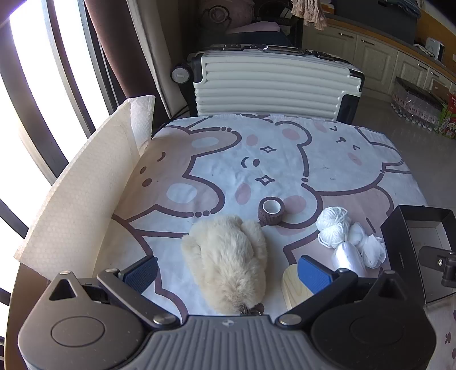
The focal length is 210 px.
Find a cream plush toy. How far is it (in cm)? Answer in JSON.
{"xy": [228, 262], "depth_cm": 24.5}
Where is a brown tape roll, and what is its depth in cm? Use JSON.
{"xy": [271, 210], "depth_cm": 35.2}
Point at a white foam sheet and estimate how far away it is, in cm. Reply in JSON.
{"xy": [83, 199], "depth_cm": 29.5}
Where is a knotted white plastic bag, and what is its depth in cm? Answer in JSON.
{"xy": [368, 248], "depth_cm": 27.5}
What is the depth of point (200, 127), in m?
0.547
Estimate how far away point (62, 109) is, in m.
0.333
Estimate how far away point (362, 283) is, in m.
0.080
